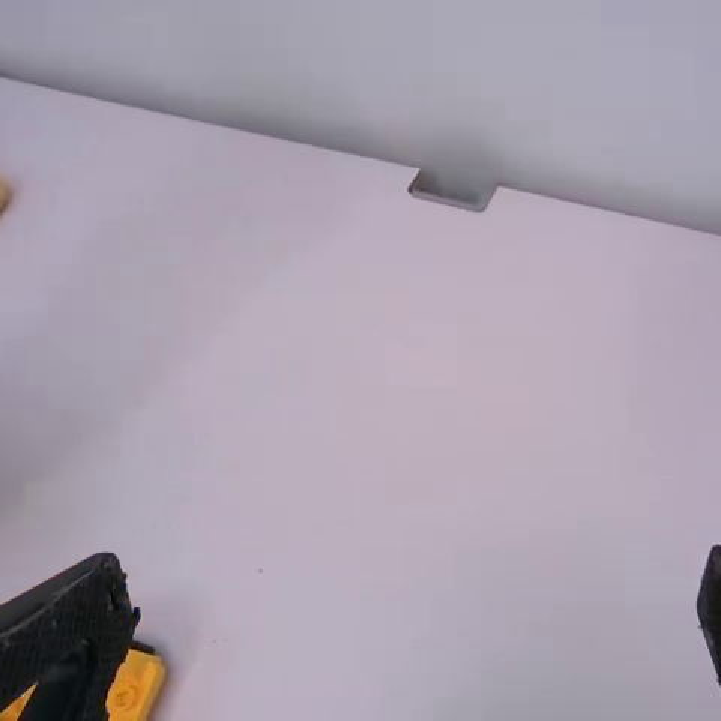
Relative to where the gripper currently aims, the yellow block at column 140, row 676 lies 12.9 cm left and 18.0 cm down.
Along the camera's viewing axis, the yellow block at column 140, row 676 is 27.7 cm out.
